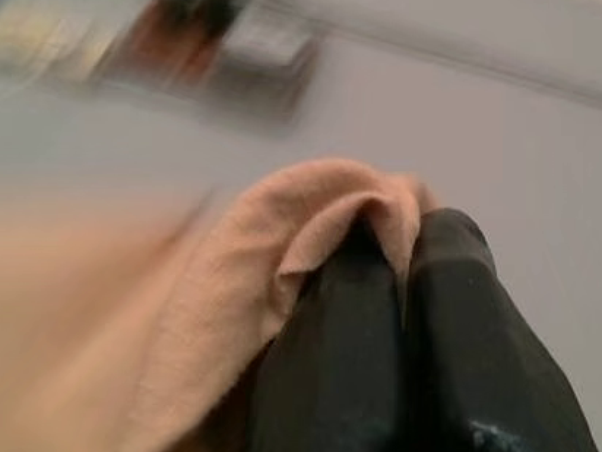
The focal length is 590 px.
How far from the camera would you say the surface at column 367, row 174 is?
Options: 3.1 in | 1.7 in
3.1 in
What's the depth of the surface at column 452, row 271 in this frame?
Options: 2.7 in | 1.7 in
2.7 in
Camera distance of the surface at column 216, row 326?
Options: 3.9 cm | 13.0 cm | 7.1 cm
7.1 cm
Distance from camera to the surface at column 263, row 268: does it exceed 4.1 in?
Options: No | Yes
No
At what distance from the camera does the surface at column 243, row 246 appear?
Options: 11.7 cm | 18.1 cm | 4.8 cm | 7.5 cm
7.5 cm
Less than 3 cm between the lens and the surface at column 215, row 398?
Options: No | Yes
No
